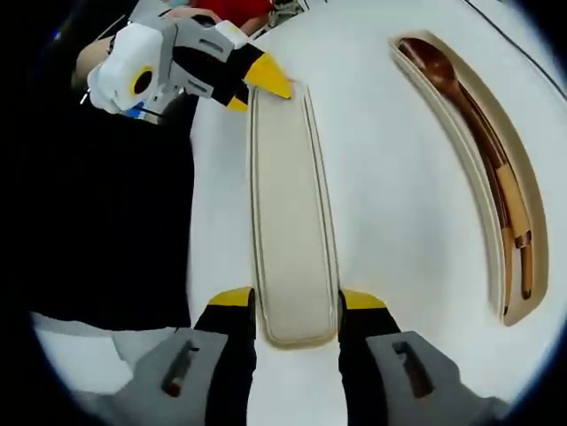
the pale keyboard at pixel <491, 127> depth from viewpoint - Not found
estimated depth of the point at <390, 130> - 12 cm
